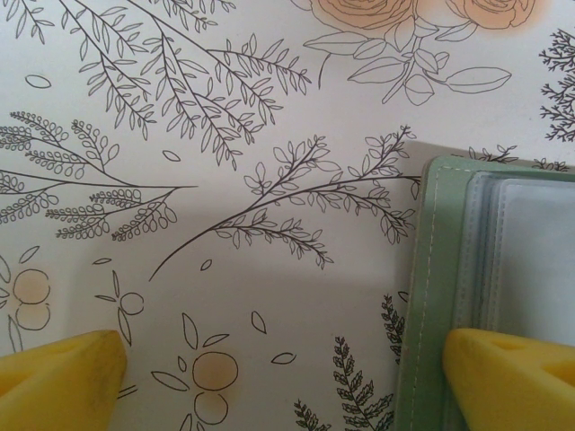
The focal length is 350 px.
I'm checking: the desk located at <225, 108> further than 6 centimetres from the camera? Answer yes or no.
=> yes
